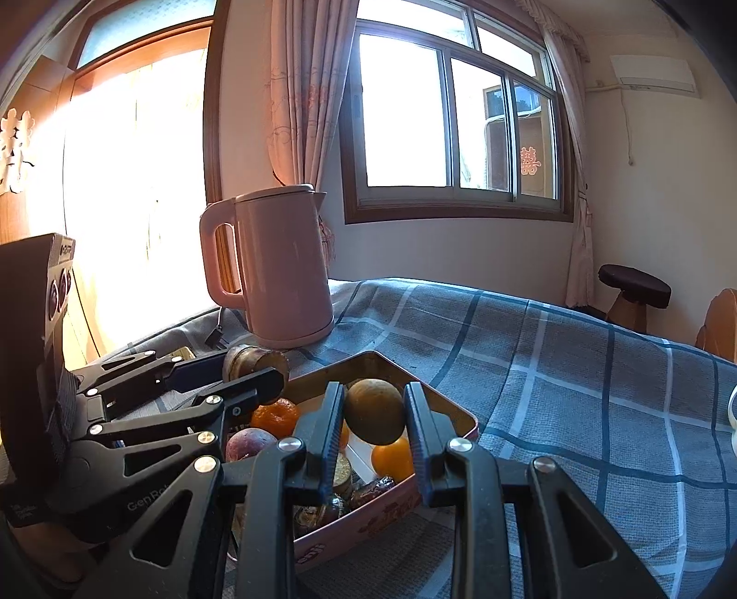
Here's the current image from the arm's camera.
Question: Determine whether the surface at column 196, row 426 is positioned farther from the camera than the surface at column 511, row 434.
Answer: no

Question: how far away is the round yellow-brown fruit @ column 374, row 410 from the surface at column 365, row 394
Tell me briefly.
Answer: ~0.8 cm

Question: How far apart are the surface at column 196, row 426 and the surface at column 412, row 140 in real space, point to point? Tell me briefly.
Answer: Roughly 145.4 cm.

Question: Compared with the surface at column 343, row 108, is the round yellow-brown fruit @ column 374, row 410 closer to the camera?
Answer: yes

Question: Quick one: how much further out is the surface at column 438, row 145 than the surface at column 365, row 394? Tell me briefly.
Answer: Looks like 113.8 cm.

